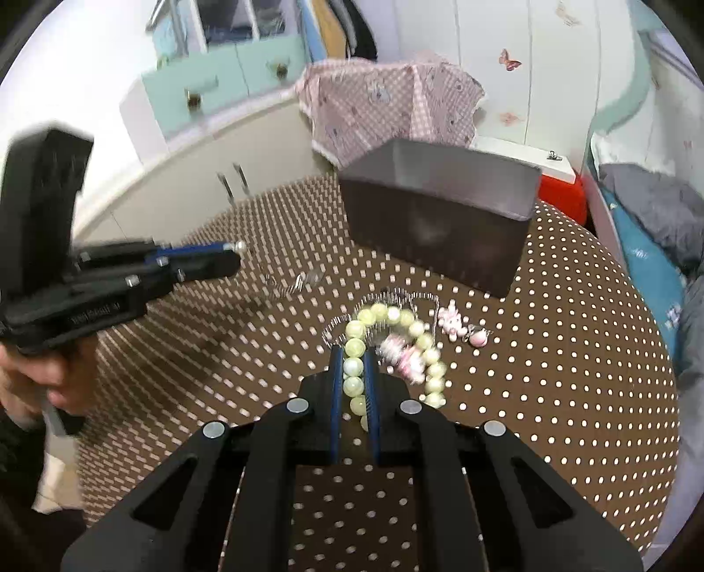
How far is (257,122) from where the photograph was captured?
0.77 metres

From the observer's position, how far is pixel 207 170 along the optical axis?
683 millimetres

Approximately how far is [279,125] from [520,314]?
99.1 centimetres

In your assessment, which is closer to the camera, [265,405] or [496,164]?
[265,405]

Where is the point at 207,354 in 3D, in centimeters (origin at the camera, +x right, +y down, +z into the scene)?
(-10.8, 5.1, 17.9)

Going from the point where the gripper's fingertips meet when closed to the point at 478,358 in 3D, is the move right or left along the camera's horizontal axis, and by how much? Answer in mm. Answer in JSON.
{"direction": "right", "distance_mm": 75}

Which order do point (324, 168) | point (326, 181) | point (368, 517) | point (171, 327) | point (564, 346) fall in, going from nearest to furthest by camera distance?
point (368, 517)
point (564, 346)
point (171, 327)
point (326, 181)
point (324, 168)

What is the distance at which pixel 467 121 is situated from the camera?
103.0 centimetres

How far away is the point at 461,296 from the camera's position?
0.18 metres

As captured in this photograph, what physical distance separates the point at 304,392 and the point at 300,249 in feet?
0.58

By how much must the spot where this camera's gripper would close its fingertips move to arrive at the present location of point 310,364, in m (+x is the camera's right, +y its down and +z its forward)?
(-0.026, 0.011, 0.033)

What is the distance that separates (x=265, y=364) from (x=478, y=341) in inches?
5.30

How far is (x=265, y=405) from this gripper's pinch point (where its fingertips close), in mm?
66

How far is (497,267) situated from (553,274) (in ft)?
0.23

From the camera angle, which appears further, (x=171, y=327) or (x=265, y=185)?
(x=265, y=185)

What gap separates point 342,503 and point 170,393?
144 millimetres

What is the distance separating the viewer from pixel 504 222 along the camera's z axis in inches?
5.27

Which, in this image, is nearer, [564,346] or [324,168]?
[564,346]

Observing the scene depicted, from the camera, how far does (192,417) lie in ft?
0.47

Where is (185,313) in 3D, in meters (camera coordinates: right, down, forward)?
(-0.150, 0.024, 0.213)

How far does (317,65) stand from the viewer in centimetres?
83.3

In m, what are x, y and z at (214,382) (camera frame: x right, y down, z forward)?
(-0.094, 0.066, 0.163)

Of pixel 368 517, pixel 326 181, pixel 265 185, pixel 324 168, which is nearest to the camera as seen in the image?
pixel 368 517

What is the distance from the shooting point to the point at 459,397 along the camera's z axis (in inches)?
5.23

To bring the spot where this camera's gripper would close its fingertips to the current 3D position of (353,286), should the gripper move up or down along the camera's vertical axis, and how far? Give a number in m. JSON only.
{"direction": "up", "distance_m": 0.037}

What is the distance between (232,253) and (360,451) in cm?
13.1

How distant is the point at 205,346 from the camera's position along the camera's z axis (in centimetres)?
18.4
